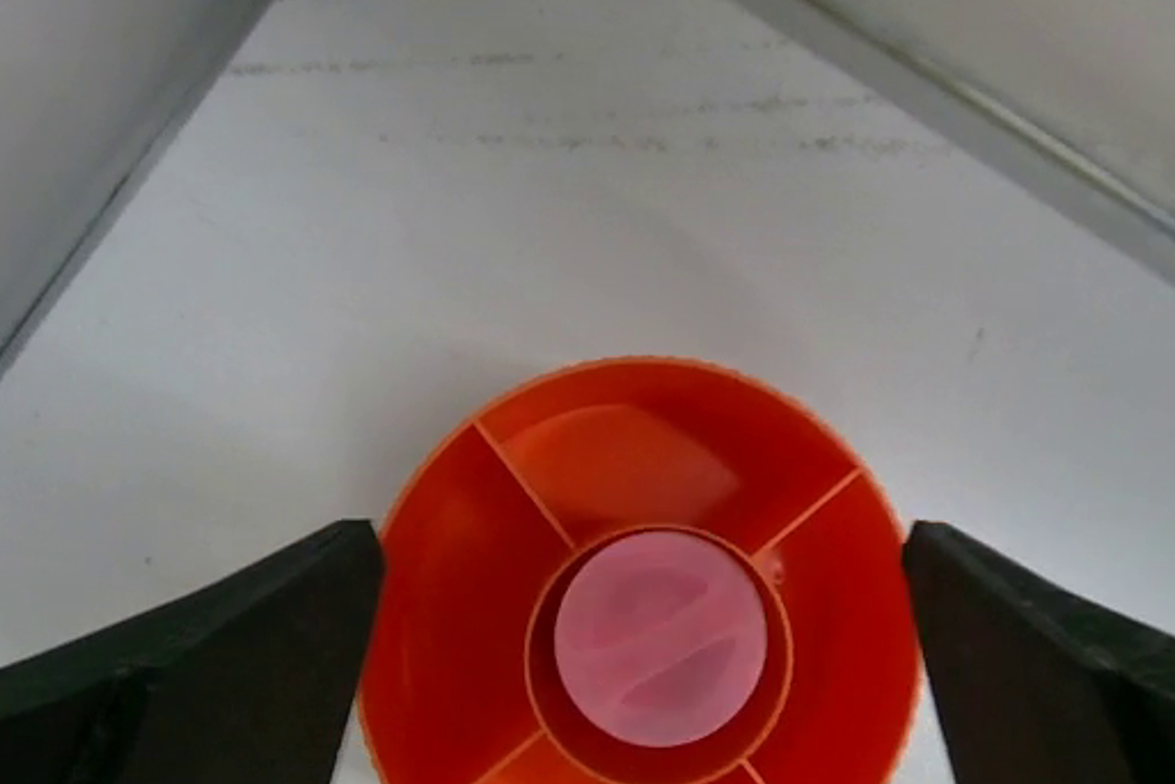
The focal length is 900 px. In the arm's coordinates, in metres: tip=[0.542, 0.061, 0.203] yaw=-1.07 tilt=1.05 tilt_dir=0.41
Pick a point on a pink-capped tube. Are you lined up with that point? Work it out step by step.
Pink-capped tube: pixel (658, 638)
Going straight down, the gripper lands at: (614, 549)
Error right in the image: about 0.010 m
Error up in the image: about -0.019 m
Image right, in the arm's axes = (cos(yaw), sin(yaw)) = (cos(-1.07), sin(-1.07)) = (0.480, -0.877)
Image up, in the arm's axes = (-sin(yaw), cos(yaw)) = (0.877, 0.480)
Move = error right * image right + error up * image up = 0.010 * (0.480, -0.877) + (-0.019) * (0.877, 0.480) = (-0.012, -0.018) m
Target = tip + move = (0.542, 0.061) + (-0.012, -0.018) = (0.530, 0.043) m
Length of the move = sqrt((-0.012)^2 + (-0.018)^2) = 0.022 m
Lined up (within 0.02 m)? 0.022 >= 0.02, so no
